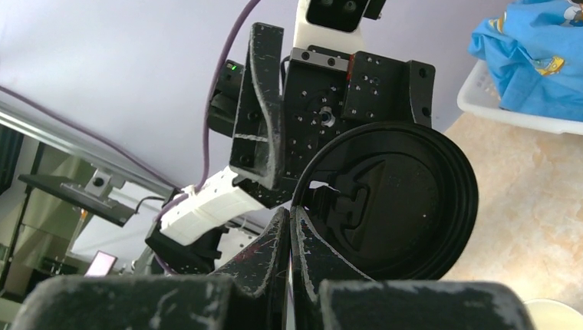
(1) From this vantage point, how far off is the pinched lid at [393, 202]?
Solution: 16.7cm
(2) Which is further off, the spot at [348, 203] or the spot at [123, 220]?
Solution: The spot at [123, 220]
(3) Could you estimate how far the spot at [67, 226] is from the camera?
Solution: 426.8cm
